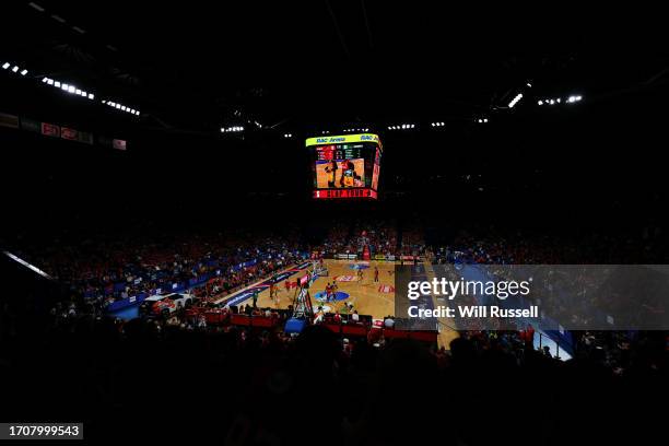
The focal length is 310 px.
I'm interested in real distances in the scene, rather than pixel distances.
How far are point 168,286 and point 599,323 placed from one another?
23661mm

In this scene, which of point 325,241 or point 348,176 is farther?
point 325,241

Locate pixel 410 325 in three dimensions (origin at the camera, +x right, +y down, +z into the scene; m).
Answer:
(3.26, 4.38, 13.34)

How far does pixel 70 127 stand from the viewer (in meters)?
19.8

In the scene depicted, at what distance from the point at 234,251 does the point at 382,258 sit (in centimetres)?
1656

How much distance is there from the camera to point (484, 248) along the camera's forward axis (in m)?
33.9

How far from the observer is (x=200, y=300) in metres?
17.5

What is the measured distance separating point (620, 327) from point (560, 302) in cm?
261

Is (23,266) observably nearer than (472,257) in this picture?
Yes

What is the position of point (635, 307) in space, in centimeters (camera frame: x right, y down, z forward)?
(1169, 329, 1207)

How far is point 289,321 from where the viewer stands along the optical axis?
13633mm

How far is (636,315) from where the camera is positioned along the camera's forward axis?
11789 millimetres

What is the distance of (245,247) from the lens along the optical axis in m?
34.9

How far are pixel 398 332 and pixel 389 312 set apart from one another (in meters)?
5.10

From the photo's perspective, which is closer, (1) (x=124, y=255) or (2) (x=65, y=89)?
(2) (x=65, y=89)

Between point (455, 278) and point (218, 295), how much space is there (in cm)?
1727

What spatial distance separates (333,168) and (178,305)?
37.6 feet

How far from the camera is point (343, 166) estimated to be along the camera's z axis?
18688 millimetres

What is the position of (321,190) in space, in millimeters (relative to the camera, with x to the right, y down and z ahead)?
(-784, -2012, 19406)

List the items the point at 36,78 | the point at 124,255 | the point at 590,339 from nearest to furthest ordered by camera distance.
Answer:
the point at 590,339 → the point at 36,78 → the point at 124,255

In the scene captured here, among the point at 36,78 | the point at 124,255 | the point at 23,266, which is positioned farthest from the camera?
the point at 124,255

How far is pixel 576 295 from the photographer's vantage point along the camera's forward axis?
1379cm

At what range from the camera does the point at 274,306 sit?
62.4 ft
